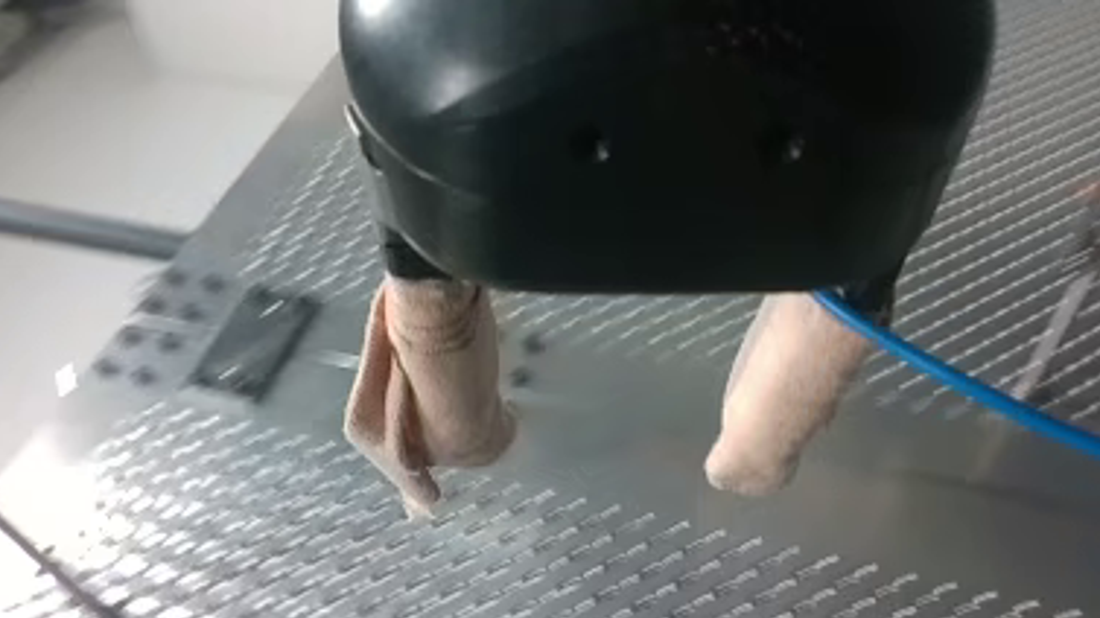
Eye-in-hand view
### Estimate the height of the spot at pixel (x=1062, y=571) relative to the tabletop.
0 inches

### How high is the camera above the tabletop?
17 inches

